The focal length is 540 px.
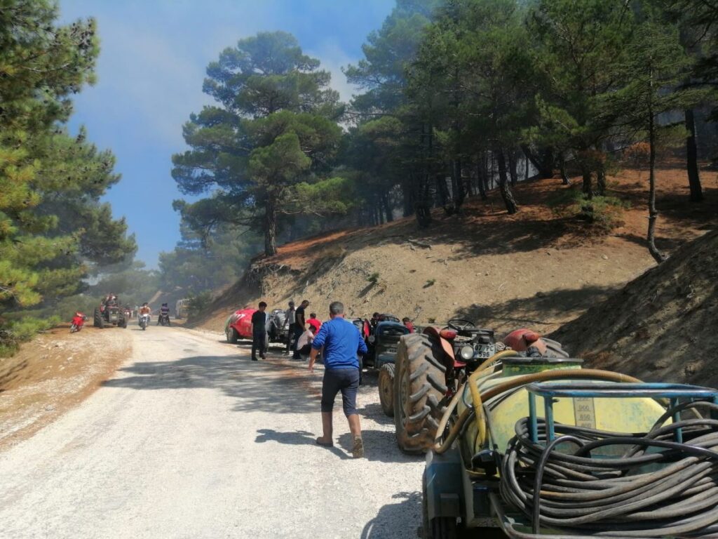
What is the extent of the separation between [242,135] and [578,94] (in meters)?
24.0

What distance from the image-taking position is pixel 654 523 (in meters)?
2.12

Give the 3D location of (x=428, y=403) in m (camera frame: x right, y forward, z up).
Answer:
(0.71, 5.46, -1.37)

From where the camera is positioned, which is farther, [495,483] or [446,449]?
[446,449]

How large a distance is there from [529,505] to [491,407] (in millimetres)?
994

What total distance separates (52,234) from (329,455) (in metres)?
34.5

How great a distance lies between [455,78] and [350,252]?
445 inches

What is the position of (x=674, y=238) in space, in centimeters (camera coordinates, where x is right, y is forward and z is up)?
(1182, 2002, 114)

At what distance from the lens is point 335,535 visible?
3.90 meters

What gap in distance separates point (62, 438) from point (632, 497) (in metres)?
6.92

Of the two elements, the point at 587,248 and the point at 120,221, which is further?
the point at 120,221

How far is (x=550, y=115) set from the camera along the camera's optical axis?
18156 mm

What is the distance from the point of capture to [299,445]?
639cm

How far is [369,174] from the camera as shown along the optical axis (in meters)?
39.2

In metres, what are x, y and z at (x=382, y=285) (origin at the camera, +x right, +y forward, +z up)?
(1.11, 25.23, -0.78)

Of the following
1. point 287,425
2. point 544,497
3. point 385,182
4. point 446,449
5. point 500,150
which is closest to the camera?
point 544,497

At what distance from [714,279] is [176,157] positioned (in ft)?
117

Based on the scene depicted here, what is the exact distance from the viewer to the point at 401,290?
24.1m

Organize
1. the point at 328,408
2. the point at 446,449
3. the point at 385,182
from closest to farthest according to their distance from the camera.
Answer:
the point at 446,449
the point at 328,408
the point at 385,182

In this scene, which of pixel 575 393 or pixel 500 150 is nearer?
pixel 575 393

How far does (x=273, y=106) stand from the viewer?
126ft

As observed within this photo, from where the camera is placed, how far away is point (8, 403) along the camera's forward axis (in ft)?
32.7

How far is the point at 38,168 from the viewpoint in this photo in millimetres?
10859
